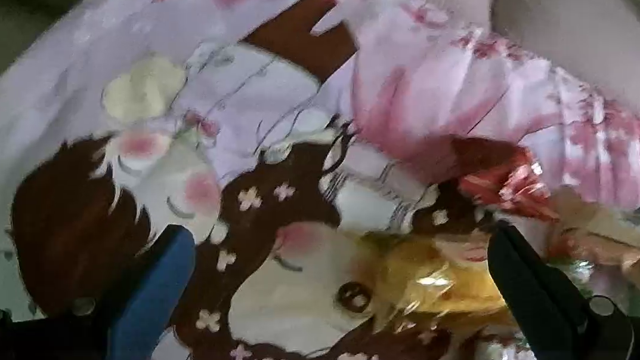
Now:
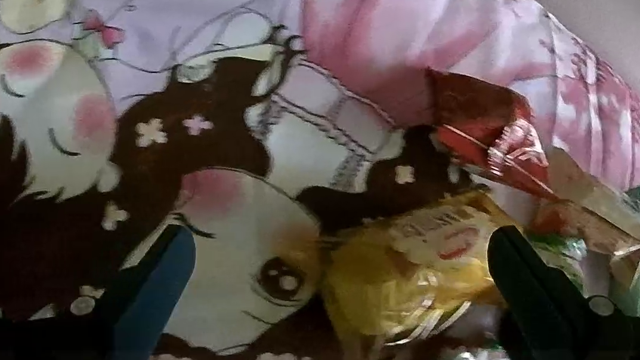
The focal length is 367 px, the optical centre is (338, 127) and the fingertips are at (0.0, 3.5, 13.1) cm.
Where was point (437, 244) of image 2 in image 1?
[457, 254]
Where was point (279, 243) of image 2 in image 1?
[350, 271]
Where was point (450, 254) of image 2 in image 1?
[466, 260]
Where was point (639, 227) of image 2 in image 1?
out of view
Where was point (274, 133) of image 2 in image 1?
[340, 195]
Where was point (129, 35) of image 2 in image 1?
[224, 128]
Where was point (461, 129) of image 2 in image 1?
[479, 177]
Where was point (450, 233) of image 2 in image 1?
[470, 248]
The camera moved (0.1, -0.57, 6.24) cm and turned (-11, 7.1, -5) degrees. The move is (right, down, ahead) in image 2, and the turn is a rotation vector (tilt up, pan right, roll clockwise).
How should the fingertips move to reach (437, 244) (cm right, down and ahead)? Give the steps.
In image 1: (457, 254)
Lens distortion: too large to triangulate
Estimated depth ≈ 12.6 cm
Right of the camera ≈ 3.6 cm
Down from the camera ≈ 4.3 cm
Offset = (right, down, depth) − fingertips = (3.6, 4.3, 12.6) − (0.0, 3.5, 13.1) = (3.6, 0.8, -0.5) cm
Would closing now pinch that exact spot? maybe
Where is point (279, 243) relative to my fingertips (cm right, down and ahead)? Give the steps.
In image 1: (350, 271)
Lens distortion: too large to triangulate
Estimated depth ≈ 14.9 cm
Right of the camera ≈ -2.5 cm
Down from the camera ≈ 4.9 cm
Offset = (right, down, depth) − fingertips = (-2.5, 4.9, 14.9) − (0.0, 3.5, 13.1) = (-2.5, 1.4, 1.8) cm
Would closing now pinch that exact spot? no
